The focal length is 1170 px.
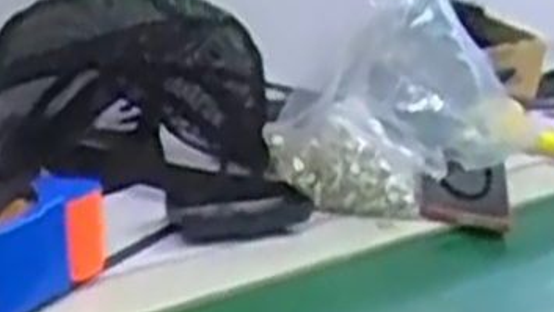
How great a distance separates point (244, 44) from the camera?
3.196 feet

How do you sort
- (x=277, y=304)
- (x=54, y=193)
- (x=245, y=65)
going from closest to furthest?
(x=54, y=193) < (x=277, y=304) < (x=245, y=65)

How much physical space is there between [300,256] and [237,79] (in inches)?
6.53

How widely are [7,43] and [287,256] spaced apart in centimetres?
26.0

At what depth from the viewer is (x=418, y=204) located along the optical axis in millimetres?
944

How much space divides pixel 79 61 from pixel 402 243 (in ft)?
0.995

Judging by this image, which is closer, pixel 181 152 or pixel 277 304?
pixel 277 304

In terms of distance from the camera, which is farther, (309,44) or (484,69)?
(309,44)

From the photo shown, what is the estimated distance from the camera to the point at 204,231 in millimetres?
857

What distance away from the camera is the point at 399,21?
3.048 ft

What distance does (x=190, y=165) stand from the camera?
3.176 feet

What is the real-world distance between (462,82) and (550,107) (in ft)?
1.368

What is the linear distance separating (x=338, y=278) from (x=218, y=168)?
145mm

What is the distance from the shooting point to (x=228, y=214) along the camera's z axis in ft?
2.848

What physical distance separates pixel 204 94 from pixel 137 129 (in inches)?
2.55

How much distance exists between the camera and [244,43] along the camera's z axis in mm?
974

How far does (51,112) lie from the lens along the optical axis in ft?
3.214

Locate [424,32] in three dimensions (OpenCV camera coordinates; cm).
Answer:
(11.6, -9.8, 92.2)

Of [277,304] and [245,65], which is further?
[245,65]

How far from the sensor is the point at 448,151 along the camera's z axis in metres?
0.935

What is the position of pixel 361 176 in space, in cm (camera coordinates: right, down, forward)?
(6.8, 1.6, 93.7)

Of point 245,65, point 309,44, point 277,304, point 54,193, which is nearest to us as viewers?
point 54,193

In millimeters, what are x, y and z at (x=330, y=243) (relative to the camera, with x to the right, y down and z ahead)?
(42, 70, 932)
